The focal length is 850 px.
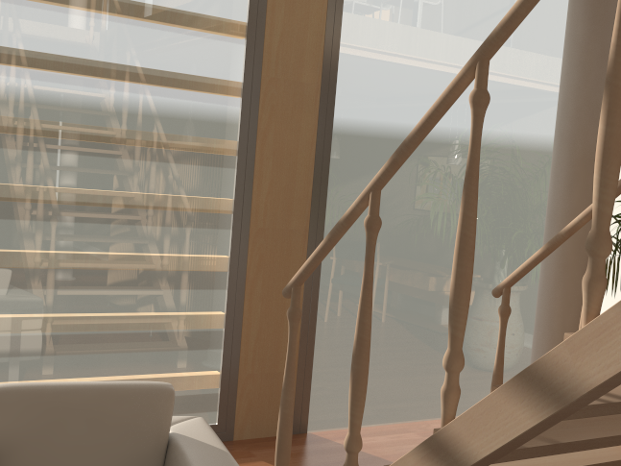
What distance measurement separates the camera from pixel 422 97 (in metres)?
5.05

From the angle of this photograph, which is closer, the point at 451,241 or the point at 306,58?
the point at 306,58

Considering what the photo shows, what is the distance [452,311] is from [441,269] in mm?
3228

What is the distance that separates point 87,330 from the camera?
4.22 m

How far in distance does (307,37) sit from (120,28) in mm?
1010

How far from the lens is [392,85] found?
494 cm

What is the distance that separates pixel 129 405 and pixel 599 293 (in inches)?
66.3

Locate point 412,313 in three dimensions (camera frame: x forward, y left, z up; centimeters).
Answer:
(518, -62, -49)

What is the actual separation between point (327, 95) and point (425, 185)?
865mm

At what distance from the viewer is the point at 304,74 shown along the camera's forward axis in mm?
4645

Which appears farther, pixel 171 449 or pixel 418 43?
pixel 418 43

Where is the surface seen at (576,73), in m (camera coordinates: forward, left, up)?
(3.31, -1.05, 0.63)

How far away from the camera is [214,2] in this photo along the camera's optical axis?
4362mm

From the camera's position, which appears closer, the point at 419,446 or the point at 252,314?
the point at 419,446

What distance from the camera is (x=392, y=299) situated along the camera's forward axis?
509cm

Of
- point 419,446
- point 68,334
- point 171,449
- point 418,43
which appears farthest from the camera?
point 418,43

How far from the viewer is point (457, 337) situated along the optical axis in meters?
2.06

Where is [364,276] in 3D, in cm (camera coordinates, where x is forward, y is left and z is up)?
(243, -15, -12)

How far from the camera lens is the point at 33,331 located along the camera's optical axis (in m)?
4.10

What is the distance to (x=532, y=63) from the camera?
17.9 ft

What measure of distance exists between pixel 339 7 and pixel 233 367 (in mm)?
2046

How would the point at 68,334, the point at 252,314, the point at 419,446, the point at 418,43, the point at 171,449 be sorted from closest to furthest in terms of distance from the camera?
1. the point at 419,446
2. the point at 171,449
3. the point at 68,334
4. the point at 252,314
5. the point at 418,43

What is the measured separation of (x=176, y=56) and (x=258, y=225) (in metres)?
0.97
